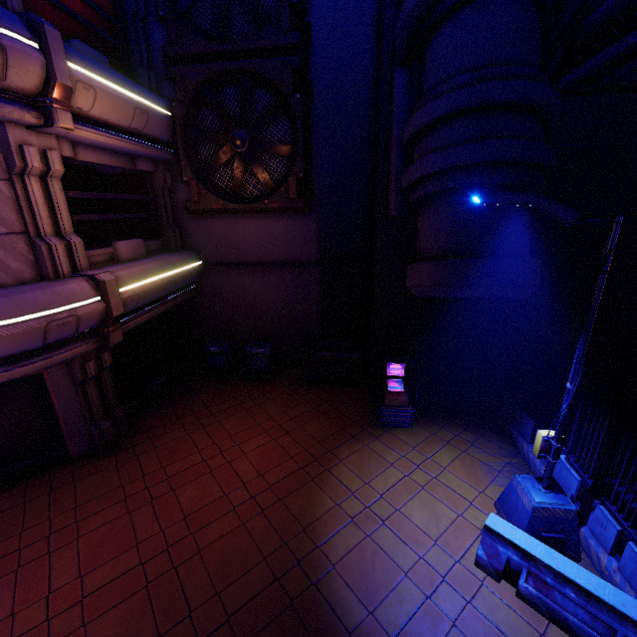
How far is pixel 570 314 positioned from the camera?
28.5ft

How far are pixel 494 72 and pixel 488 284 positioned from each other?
3663 millimetres

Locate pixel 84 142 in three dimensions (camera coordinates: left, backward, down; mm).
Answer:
(5761, -7828, -4318)

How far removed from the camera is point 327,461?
26.2 feet

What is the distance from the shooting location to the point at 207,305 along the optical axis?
1266 cm

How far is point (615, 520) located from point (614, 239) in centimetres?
461

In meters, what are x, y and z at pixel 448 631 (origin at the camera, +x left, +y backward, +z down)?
(-1.93, -4.74, 4.66)

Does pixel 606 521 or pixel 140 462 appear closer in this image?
pixel 606 521

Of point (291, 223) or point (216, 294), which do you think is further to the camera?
point (216, 294)

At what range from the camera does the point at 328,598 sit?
518 cm

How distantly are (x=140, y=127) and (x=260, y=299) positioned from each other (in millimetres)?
6314

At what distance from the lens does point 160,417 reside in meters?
9.84

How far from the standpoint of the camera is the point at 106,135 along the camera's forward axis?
307 inches

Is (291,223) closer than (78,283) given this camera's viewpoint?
No

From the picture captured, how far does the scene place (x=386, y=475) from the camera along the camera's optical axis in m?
7.53

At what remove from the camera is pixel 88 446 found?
27.1 feet

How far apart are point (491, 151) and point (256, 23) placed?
785 cm

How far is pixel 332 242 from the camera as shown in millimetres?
11891

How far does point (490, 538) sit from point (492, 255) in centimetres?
496

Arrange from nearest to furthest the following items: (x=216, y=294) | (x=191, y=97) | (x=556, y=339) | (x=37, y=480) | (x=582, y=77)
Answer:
(x=582, y=77) → (x=37, y=480) → (x=556, y=339) → (x=191, y=97) → (x=216, y=294)

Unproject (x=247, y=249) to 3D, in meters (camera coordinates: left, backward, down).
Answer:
(2.62, -11.73, -2.55)

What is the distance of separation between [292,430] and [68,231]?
24.4ft

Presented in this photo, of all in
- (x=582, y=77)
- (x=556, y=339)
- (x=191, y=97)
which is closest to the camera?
(x=582, y=77)
